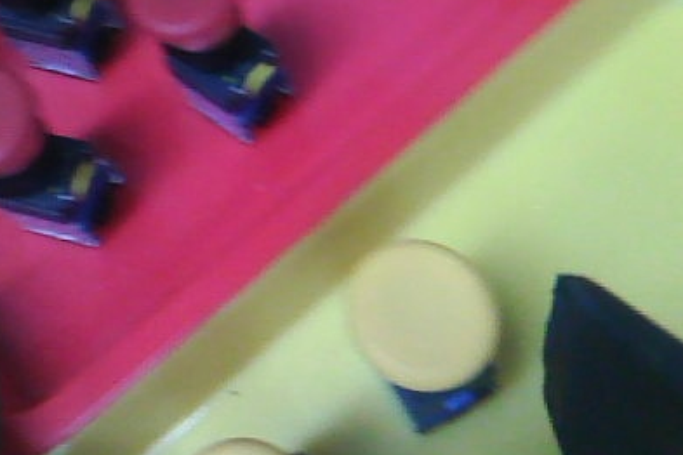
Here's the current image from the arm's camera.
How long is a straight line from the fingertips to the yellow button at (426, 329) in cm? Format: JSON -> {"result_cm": 10.9}
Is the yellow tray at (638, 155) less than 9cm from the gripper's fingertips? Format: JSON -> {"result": false}
